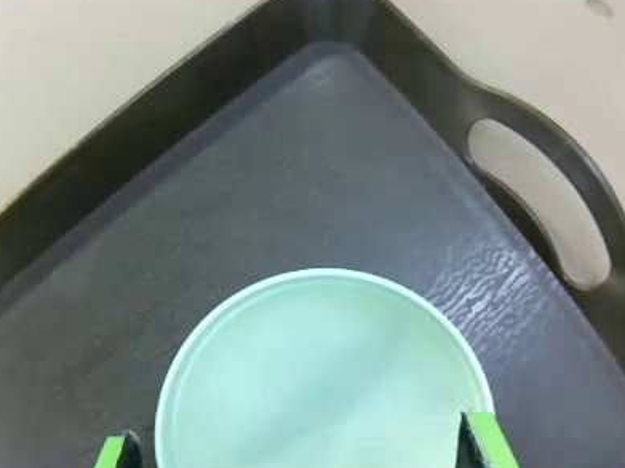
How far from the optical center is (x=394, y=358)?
21.5 centimetres

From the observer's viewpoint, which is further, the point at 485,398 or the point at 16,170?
the point at 16,170

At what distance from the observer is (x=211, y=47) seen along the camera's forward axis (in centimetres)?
24.4

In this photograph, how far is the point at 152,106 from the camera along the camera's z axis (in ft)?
0.814

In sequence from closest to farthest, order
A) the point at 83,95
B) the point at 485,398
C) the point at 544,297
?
the point at 485,398
the point at 544,297
the point at 83,95

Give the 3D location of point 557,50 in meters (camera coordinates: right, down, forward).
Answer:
(0.120, -0.089, 0.259)

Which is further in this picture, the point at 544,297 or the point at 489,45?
the point at 489,45

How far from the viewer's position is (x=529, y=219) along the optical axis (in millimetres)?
239

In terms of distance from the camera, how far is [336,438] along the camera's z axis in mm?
224

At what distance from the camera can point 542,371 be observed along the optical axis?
0.228 meters

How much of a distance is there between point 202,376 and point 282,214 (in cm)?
8.4

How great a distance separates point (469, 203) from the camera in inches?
9.65

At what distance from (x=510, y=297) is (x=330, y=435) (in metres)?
0.093

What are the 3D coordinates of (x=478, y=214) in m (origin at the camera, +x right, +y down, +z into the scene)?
(0.071, -0.008, 0.244)

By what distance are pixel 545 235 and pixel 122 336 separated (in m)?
0.191

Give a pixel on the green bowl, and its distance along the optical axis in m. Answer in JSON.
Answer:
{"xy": [322, 392], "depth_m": 0.225}

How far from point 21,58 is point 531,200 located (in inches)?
10.84

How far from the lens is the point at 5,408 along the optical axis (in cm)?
24.9
